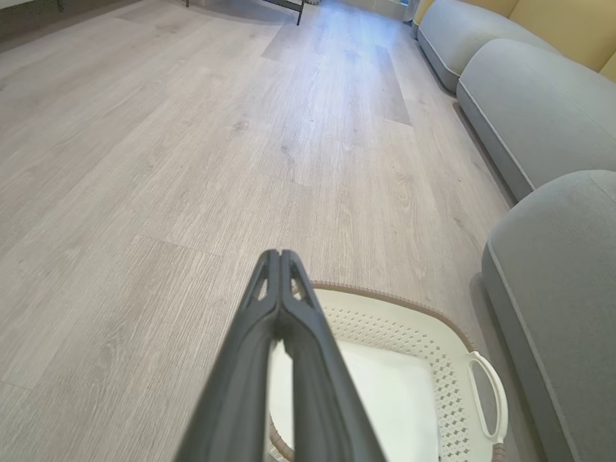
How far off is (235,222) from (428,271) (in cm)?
47.5

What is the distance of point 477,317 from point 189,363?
1.976 ft

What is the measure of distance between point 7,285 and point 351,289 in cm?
57.7

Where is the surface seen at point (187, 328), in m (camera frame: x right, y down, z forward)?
(-0.206, 0.167, 0.528)

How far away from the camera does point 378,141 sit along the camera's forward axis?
46.48 inches

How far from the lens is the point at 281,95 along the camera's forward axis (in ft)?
4.081

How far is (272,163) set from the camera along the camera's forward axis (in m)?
0.913

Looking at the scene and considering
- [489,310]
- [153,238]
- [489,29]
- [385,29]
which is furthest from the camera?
[385,29]

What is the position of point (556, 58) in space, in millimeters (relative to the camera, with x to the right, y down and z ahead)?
(1022, -710, 1286)

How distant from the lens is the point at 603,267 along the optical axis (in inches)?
18.32

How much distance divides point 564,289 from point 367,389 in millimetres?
350

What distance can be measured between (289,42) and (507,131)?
1260 mm

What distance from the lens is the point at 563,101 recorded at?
963 mm

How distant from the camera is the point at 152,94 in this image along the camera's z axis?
3.338ft

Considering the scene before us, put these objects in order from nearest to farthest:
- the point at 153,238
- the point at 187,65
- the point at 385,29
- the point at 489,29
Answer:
the point at 153,238 < the point at 187,65 < the point at 489,29 < the point at 385,29

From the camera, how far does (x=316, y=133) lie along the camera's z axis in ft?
3.624

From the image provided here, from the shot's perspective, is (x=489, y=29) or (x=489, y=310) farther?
(x=489, y=29)

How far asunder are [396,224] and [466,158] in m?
0.608

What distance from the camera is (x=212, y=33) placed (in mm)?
1562

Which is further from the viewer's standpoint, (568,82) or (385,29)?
(385,29)

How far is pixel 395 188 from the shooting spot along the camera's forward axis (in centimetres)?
99.2

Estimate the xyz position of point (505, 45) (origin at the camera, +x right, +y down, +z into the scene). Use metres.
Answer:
(0.873, -0.820, 1.381)

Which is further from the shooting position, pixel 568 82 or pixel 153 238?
pixel 568 82
